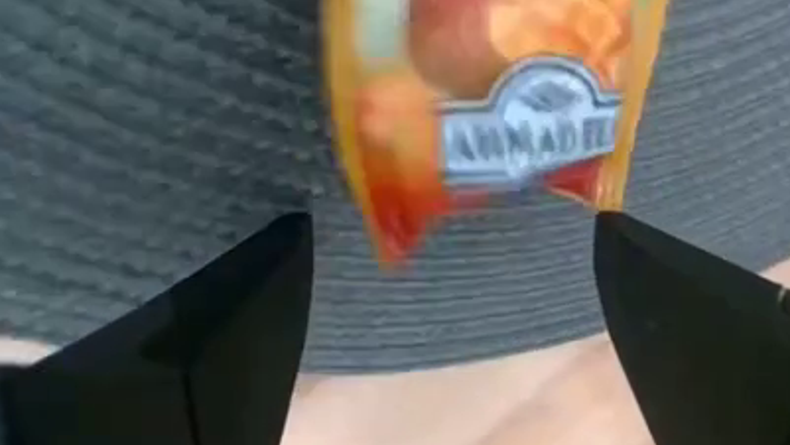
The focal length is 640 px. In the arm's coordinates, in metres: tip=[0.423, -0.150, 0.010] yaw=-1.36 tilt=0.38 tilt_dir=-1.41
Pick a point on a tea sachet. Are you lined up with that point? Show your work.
Tea sachet: pixel (503, 32)
Going straight down, the gripper lands at: (438, 223)
Gap right in the picture ≈ -0.001 m
Gap up in the picture ≈ 0.039 m
Picture right, in the arm's axes = (cos(yaw), sin(yaw)) = (cos(-1.36), sin(-1.36)) = (0.209, -0.978)
Picture up, in the arm's axes = (-sin(yaw), cos(yaw)) = (0.978, 0.209)
Move = gap right × picture right + gap up × picture up = -0.001 × (0.209, -0.978) + 0.039 × (0.978, 0.209) = (0.038, 0.009) m
Goal = tip + move = (0.423, -0.150) + (0.038, 0.009) = (0.461, -0.141) m
Length of the move = √(0.038² + 0.009²) = 0.039 m
Lined up (within 0.02 m)? 0.039 ≥ 0.02, so no
